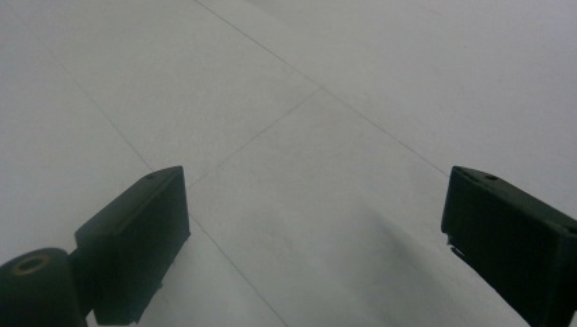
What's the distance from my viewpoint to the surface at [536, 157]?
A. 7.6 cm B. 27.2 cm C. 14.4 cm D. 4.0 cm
C
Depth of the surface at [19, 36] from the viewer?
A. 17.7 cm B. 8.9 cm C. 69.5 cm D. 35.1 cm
A
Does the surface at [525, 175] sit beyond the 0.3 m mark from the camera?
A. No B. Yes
A
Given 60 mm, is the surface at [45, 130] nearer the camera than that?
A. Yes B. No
B
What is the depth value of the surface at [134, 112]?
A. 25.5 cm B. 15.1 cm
B
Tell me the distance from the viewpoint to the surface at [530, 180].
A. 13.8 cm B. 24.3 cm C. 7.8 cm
A
